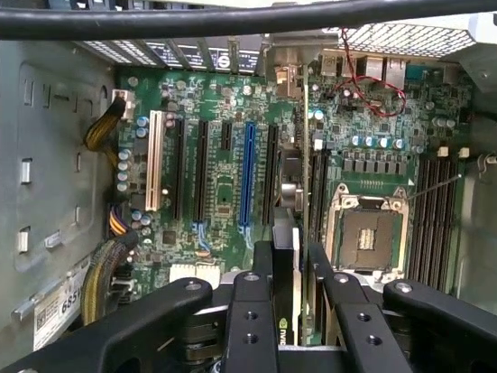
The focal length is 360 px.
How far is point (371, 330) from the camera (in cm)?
8.0
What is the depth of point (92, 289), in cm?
23.8
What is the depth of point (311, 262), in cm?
13.1
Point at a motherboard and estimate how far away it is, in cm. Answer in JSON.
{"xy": [212, 147], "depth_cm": 32.0}
